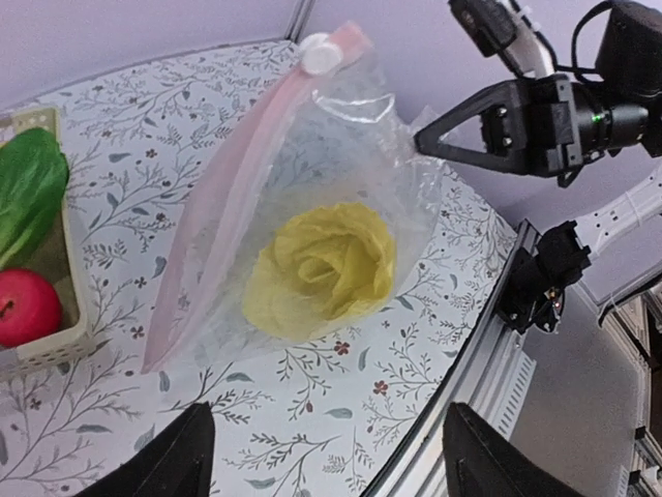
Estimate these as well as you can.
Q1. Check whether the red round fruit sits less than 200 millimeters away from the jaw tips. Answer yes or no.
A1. no

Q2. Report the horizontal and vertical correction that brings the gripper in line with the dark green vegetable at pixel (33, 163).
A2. Shift it 246 millimeters left and 54 millimeters up.

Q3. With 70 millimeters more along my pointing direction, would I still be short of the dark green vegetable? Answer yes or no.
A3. yes

